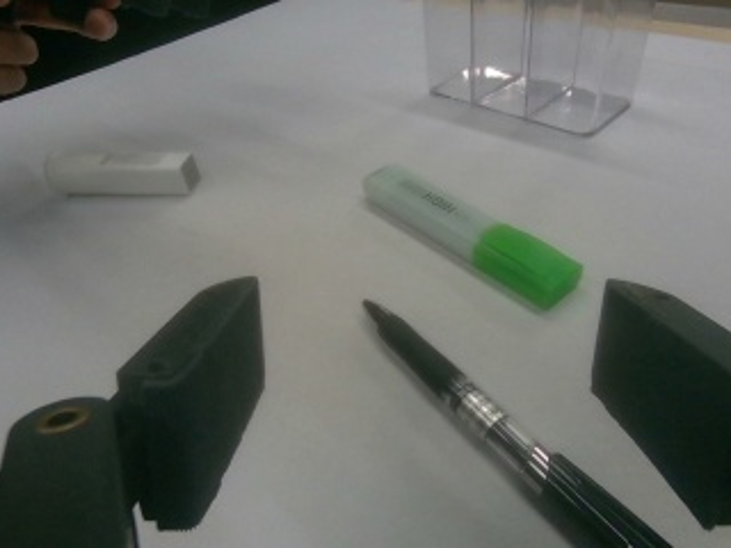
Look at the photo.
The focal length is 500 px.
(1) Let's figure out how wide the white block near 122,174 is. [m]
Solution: 0.026 meters or so.
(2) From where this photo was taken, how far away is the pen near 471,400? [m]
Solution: 0.162 meters.
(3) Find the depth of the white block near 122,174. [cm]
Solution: I'd say 29.0 centimeters.
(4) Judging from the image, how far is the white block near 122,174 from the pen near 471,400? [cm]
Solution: approx 24.4 centimeters
